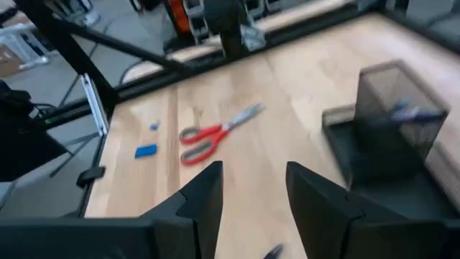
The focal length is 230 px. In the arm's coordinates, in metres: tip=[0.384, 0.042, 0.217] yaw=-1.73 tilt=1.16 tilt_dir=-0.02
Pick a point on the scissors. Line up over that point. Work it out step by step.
Scissors: at (194, 133)
Where the gripper would land: below the image
Error right in the image ≈ -0.156 m
Error up in the image ≈ 0.263 m
Image right, in the arm's axes = (cos(yaw), sin(yaw)) = (cos(-1.73), sin(-1.73)) = (-0.159, -0.987)
Image up, in the arm's axes = (-sin(yaw), cos(yaw)) = (0.987, -0.159)
Move = error right × image right + error up × image up = -0.156 × (-0.159, -0.987) + 0.263 × (0.987, -0.159) = (0.284, 0.112) m
Target = tip + move = (0.384, 0.042) + (0.284, 0.112) = (0.668, 0.154) m
Distance to move = √(0.284² + 0.112²) = 0.305 m
Already lined up (within 0.02 m)? 0.305 ≥ 0.02, so no
